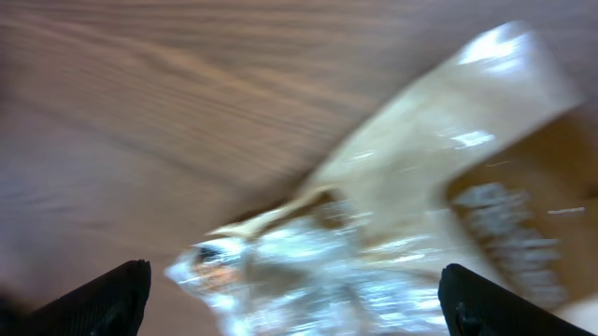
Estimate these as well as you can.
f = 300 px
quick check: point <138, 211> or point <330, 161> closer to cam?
Point <330, 161>
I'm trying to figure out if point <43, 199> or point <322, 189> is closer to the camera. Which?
Point <322, 189>
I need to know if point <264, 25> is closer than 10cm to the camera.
No
